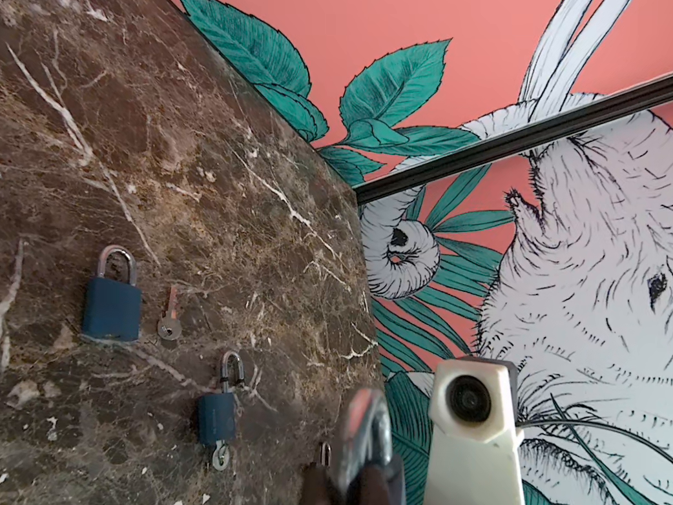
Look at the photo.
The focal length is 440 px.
Splitting the picture with one vertical line so the larger blue padlock at [112, 309] and the smaller padlock at [217, 415] land on different sides, which side gets the smaller padlock at [217, 415]: left or right? right
Which word, right or left, makes 'the smaller padlock at [217, 415] is not to the ___ of the gripper' true from the camera's view? right
Is the loose key at [170, 321] closer to the image's right edge than to its left edge? no
Which side should I shove the loose key at [170, 321] from, right or left, so it slides out of the frame across the closer side edge? right
If a wipe transition reveals the image starting from the left edge, is the gripper revealed before or after the larger blue padlock at [112, 309]? after
